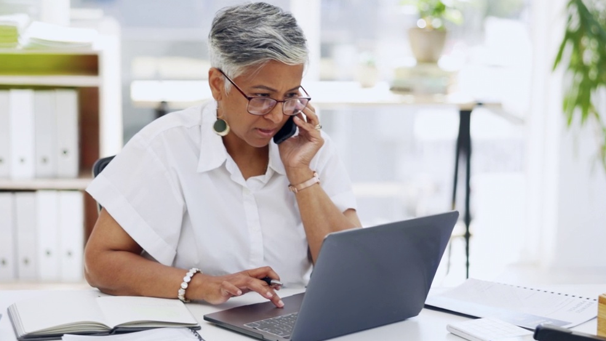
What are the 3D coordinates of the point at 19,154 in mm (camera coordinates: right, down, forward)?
(-1174, -67, 3311)

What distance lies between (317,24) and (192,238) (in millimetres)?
2496

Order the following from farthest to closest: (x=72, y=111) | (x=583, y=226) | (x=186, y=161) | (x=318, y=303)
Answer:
(x=583, y=226) > (x=72, y=111) > (x=186, y=161) > (x=318, y=303)

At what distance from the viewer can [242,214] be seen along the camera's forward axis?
5.95 feet

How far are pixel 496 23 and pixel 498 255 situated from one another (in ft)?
4.12

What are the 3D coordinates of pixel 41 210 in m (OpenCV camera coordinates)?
(-1.10, 0.17, 3.34)

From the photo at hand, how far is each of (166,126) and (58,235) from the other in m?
1.77

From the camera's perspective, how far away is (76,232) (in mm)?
3375

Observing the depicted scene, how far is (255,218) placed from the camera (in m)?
1.82

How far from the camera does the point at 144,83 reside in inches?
153

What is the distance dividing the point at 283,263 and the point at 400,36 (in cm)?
255

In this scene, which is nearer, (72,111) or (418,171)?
(72,111)

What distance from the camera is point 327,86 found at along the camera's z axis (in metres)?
3.97

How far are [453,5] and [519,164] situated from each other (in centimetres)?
98

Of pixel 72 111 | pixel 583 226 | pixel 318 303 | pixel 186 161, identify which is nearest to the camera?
pixel 318 303

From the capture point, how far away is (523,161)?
430 cm

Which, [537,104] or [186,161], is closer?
[186,161]

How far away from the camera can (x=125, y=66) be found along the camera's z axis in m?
4.04

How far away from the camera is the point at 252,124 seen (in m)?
1.75

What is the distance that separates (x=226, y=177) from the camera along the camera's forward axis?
1.81 meters

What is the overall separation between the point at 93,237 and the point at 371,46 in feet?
8.87

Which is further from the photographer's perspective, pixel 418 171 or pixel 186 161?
pixel 418 171

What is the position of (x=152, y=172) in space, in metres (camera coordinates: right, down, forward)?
(-0.33, 0.00, 1.75)
